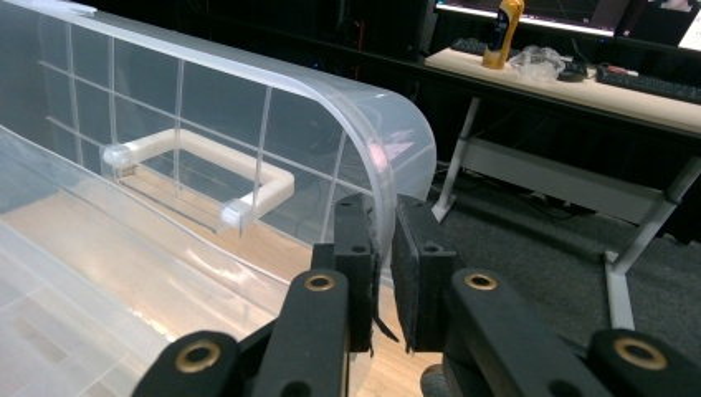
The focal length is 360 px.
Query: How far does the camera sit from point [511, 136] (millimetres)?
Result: Approximately 1653 millimeters.
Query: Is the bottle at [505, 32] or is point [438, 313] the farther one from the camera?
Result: The bottle at [505, 32].
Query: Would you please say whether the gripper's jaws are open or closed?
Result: Nearly closed.
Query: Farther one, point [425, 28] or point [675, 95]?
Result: Point [425, 28].
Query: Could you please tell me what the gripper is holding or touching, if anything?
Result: The edge of the clear plastic bin.
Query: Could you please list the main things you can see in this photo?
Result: There is a clear plastic bin with a white handle, a desk with a keyboard, a yellow bottle and some crumpled clear plastic, and a black gripper.
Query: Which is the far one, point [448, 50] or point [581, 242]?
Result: Point [581, 242].
